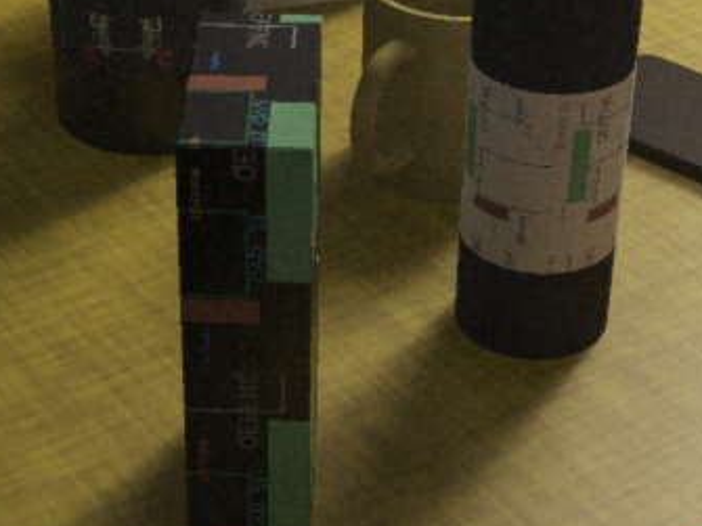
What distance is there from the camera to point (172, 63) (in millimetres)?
873

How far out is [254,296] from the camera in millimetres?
612

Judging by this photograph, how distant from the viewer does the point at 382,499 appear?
2.310ft

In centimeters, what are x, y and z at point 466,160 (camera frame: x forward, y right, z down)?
(75.3, 4.3, -3.8)

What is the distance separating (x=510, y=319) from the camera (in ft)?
2.515

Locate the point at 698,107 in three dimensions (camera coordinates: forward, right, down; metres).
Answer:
(0.924, 0.158, -0.070)

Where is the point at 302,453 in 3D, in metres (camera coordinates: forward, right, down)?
(0.646, -0.015, 0.061)

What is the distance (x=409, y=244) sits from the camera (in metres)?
0.841

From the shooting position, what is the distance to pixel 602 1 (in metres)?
0.698

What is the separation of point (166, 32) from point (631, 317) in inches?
9.17

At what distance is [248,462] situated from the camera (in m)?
0.648

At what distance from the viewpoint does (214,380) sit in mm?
630

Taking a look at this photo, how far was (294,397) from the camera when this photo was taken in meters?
0.633
